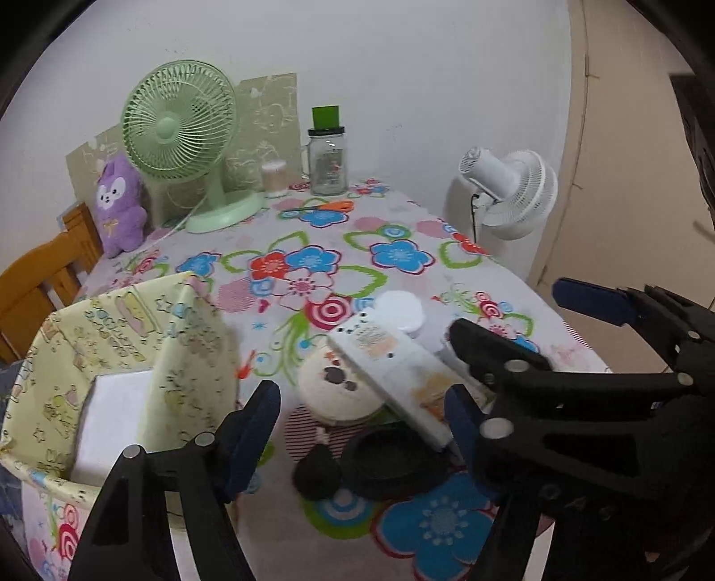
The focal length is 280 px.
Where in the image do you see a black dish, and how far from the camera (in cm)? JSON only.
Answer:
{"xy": [393, 465], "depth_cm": 15.2}

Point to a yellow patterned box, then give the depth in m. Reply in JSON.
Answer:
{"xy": [133, 358], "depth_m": 0.184}

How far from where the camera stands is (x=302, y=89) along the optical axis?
45.4 cm

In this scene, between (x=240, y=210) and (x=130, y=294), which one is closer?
(x=130, y=294)

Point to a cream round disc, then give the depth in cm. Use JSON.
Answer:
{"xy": [330, 389], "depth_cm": 19.5}

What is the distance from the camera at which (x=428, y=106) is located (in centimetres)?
56.9

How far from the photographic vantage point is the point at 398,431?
6.59 inches

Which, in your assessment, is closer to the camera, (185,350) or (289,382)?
(185,350)

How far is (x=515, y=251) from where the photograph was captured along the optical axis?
1111 mm

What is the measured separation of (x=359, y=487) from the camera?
14.8 cm

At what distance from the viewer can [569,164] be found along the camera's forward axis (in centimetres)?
76.2

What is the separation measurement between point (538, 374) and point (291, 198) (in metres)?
0.553

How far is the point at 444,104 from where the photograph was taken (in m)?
0.574

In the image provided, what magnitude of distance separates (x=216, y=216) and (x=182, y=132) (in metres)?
0.180

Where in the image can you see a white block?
(111,425)

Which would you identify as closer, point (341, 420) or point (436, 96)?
point (341, 420)

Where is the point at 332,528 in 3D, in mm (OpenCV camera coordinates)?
(-17, 131, 129)

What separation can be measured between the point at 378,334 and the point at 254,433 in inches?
5.17

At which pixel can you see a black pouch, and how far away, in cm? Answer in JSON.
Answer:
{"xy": [317, 473], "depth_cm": 15.3}

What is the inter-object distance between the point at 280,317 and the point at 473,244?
0.285 m

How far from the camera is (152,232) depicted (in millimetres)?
471

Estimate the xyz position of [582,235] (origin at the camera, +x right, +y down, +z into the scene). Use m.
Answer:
(0.922, -0.322, 0.835)
